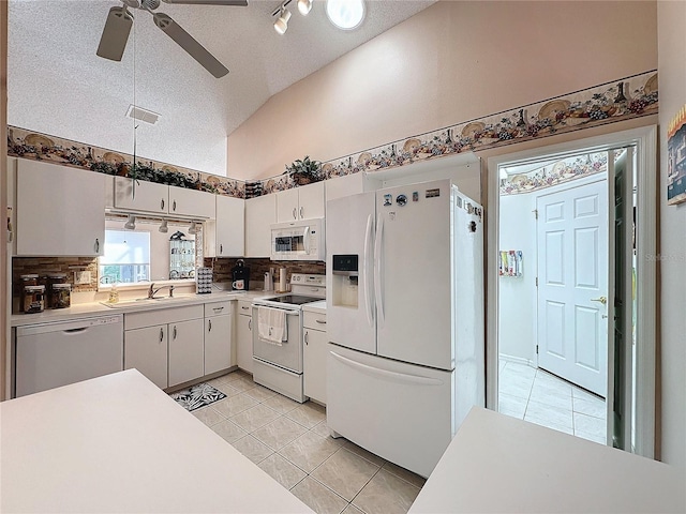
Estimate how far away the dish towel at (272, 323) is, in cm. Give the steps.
Edges: (272, 307), (272, 343)
Real size ≈ 34.1 cm
Size in the image = 343 - 307 = 36 px
Focal length ≈ 300 px
Distance = focal length × real size / size in the image = 300 × 34.1 / 36 = 284.2 cm
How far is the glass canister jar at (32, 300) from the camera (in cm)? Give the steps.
Edges: (33, 285), (33, 313)
Real size ≈ 21.9 cm
Size in the image = 313 - 285 = 28 px
Distance = focal length × real size / size in the image = 300 × 21.9 / 28 = 234.6 cm
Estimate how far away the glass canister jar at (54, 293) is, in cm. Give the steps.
Edges: (55, 273), (55, 308)
Real size ≈ 30.6 cm
Size in the image = 308 - 273 = 35 px
Distance = focal length × real size / size in the image = 300 × 30.6 / 35 = 262.3 cm
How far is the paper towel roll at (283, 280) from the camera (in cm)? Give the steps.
Edges: (283, 267), (282, 292)
Real size ≈ 30.4 cm
Size in the image = √((283 - 282)² + (292 - 267)²) = 25 px
Distance = focal length × real size / size in the image = 300 × 30.4 / 25 = 364.8 cm
